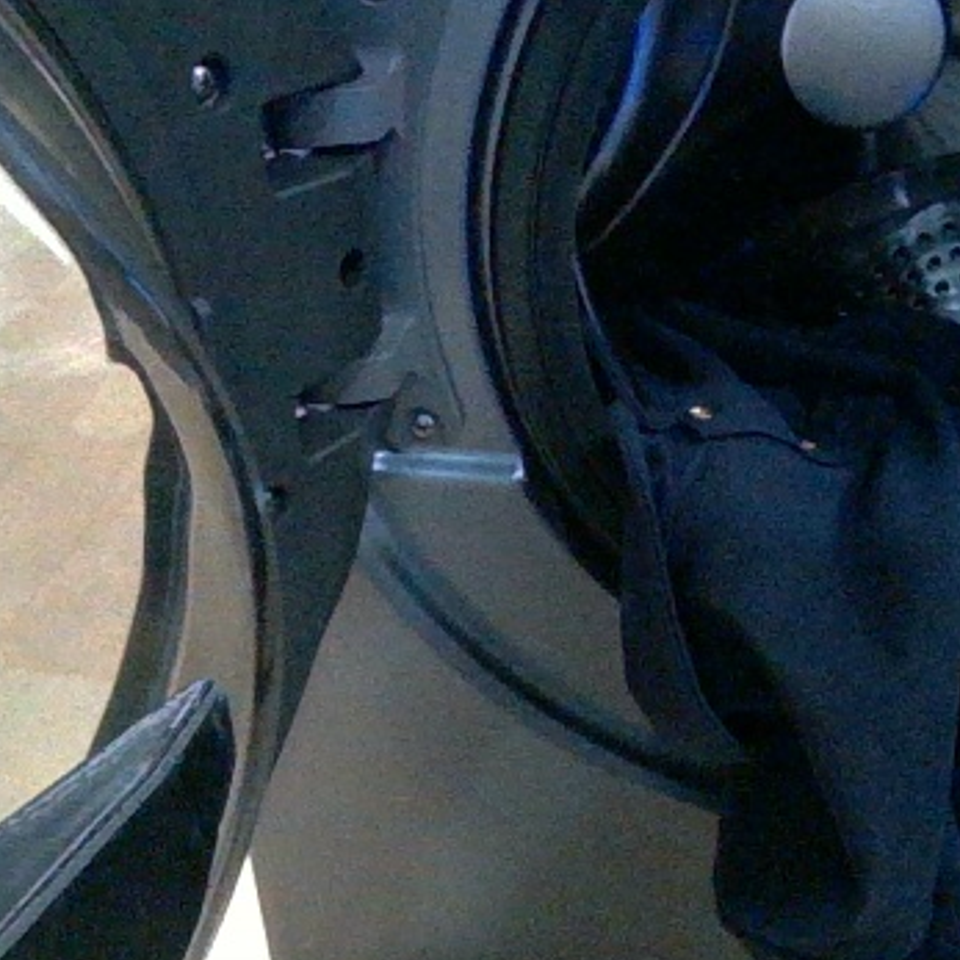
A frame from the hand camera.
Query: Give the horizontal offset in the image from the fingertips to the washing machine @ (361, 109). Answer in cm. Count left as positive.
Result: 6.9
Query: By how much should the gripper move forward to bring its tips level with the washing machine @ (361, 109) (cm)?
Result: 25.7
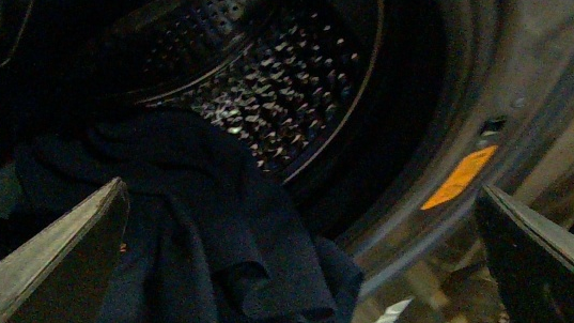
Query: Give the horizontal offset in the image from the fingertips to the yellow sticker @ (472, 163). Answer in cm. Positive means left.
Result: -16.4
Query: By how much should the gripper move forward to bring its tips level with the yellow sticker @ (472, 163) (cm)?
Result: 19.8
